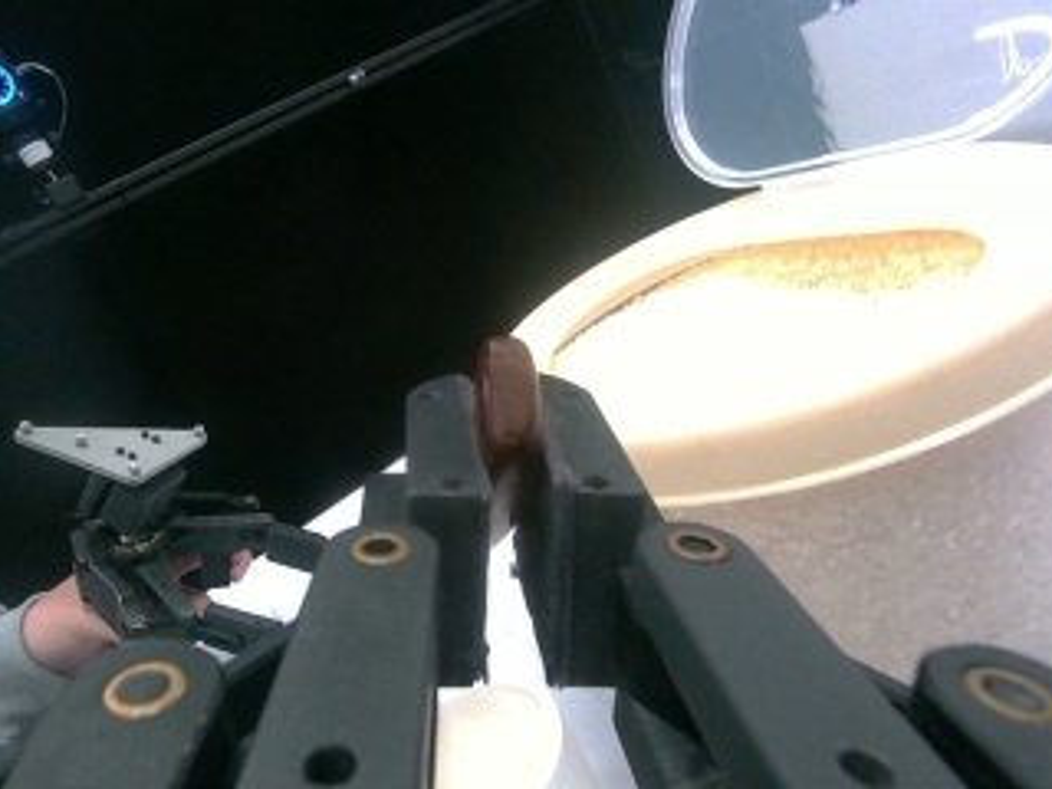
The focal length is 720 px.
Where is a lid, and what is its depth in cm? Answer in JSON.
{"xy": [862, 77], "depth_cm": 25.9}
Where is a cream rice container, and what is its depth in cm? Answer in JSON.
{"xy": [833, 350], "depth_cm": 17.7}
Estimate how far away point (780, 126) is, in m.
0.292
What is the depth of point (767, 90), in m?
0.295
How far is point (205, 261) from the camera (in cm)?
115.5
